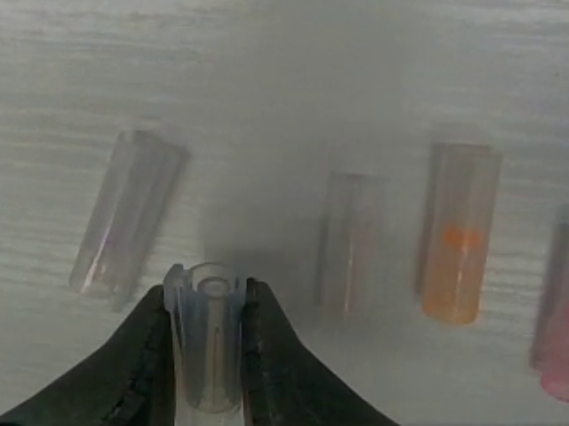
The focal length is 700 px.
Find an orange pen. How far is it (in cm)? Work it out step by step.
Position in the image: (465, 182)
Edges: (449, 321), (468, 144)
Size in pixels = √((468 − 449)² + (321 − 144)²) = 178 px
Physical size ≈ 4.1 cm
Depth = focal length × physical size ÷ size in pixels = 700 × 4.1 ÷ 178 = 16.1 cm
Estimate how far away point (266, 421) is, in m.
0.08
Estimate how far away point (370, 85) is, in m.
0.15
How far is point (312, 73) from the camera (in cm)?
15.3
